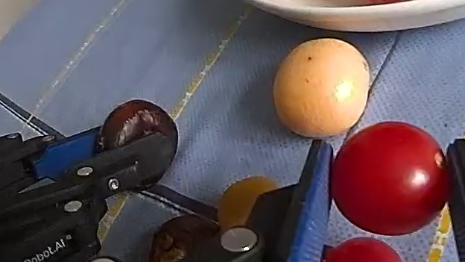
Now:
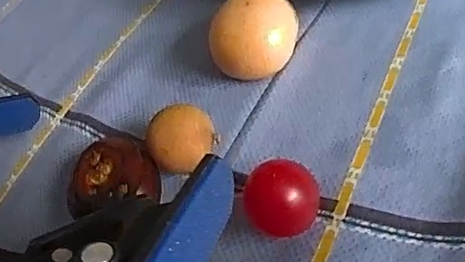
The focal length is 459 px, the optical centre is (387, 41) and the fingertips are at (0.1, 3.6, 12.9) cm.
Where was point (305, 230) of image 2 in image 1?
out of view
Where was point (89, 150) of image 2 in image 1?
[161, 230]
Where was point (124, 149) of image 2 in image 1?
[196, 231]
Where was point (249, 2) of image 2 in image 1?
[311, 57]
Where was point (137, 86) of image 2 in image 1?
[207, 150]
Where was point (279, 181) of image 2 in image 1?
[360, 259]
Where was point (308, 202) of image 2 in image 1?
out of view
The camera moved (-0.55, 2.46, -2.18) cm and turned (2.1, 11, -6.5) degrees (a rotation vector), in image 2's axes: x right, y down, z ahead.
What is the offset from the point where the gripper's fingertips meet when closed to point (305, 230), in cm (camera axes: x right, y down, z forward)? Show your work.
Match in image 1: out of view, so can't triangulate
Depth ≈ 14.4 cm
Right of the camera ≈ -2.8 cm
Down from the camera ≈ 6.4 cm
Offset = (right, down, depth) - fingertips = (-2.8, 6.4, 14.4) - (0.1, 3.6, 12.9) = (-2.9, 2.8, 1.5) cm
Is that point where the fingertips would close? no
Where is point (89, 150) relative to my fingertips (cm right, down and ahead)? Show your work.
Match in image 1: (161, 230)
Lens distortion: too large to triangulate
Depth ≈ 15.3 cm
Right of the camera ≈ -12.0 cm
Down from the camera ≈ 4.4 cm
Offset = (right, down, depth) - fingertips = (-12.0, 4.4, 15.3) - (0.1, 3.6, 12.9) = (-12.1, 0.8, 2.4) cm
Is that point where the fingertips would close? no
